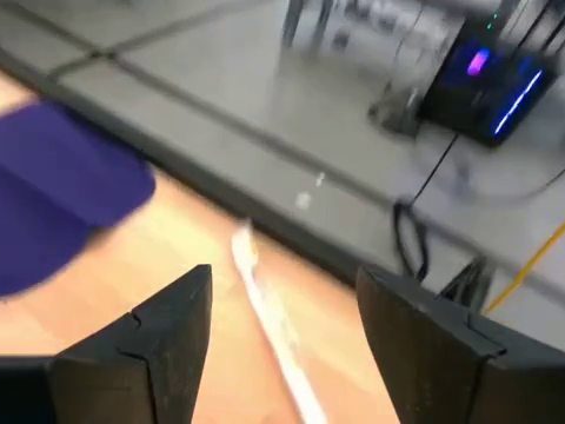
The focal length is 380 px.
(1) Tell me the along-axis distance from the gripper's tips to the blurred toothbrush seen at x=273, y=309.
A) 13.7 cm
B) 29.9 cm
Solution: A) 13.7 cm
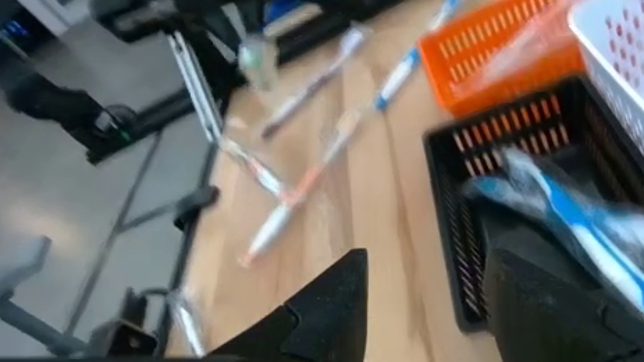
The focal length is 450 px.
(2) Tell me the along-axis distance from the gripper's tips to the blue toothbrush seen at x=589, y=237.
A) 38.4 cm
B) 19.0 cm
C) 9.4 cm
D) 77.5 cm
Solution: C) 9.4 cm
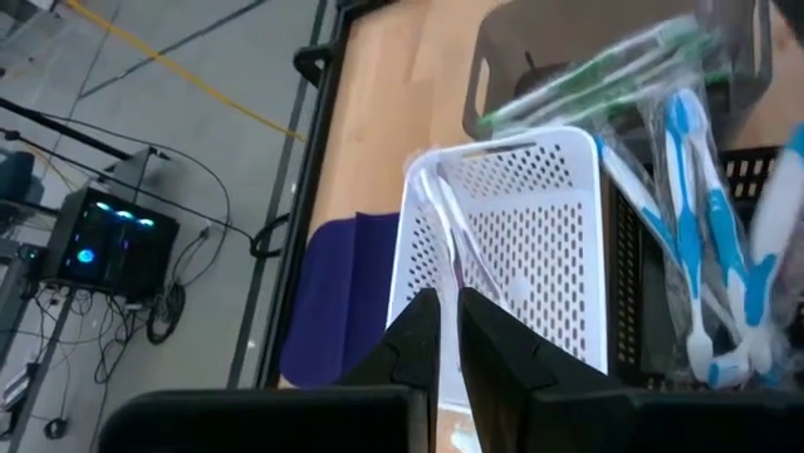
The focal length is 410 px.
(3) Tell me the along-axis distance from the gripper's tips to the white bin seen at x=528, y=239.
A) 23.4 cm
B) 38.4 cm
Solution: A) 23.4 cm
